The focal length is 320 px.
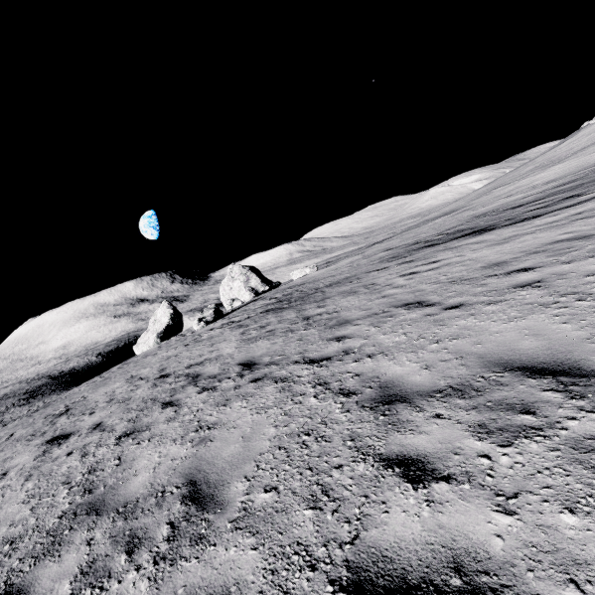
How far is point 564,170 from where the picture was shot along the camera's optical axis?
22.7 m

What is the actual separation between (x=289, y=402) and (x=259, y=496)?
68.9 inches

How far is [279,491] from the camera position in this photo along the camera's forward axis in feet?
10.6

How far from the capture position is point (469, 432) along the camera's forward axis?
10.1 ft

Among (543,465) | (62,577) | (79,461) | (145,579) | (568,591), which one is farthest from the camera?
(79,461)

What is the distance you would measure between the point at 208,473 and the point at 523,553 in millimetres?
3241

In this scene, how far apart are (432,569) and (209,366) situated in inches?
305

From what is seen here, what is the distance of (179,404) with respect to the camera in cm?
679

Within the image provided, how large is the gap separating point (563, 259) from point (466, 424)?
536cm

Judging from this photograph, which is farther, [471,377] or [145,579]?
[471,377]

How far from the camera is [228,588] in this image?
95.8 inches

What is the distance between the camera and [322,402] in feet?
15.0

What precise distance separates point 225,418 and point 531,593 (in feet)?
13.9

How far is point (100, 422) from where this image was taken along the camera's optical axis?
793 centimetres

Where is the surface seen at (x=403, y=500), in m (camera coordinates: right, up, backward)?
(0.86, -1.66, -2.63)

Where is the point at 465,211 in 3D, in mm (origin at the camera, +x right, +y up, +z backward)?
(13663, 7034, -26145)

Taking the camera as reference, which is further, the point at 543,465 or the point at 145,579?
the point at 145,579

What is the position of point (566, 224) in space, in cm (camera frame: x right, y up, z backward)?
(749, 202, -899)

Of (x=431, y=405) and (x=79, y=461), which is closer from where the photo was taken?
(x=431, y=405)

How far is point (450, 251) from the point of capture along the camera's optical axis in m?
11.6

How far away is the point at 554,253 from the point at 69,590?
953cm

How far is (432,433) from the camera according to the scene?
10.6 ft

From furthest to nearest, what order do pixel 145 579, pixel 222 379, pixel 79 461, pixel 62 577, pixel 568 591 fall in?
pixel 222 379 > pixel 79 461 > pixel 62 577 > pixel 145 579 > pixel 568 591
